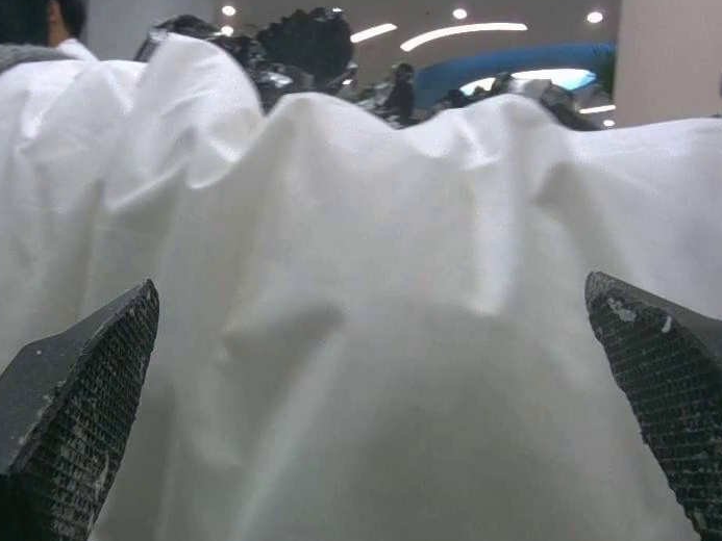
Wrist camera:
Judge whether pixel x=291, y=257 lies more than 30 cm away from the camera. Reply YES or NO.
NO
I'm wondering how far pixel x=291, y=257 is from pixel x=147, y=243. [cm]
5.1 cm
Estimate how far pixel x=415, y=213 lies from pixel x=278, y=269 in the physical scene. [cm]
4.8 cm
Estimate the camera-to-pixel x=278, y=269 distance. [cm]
16.8 cm
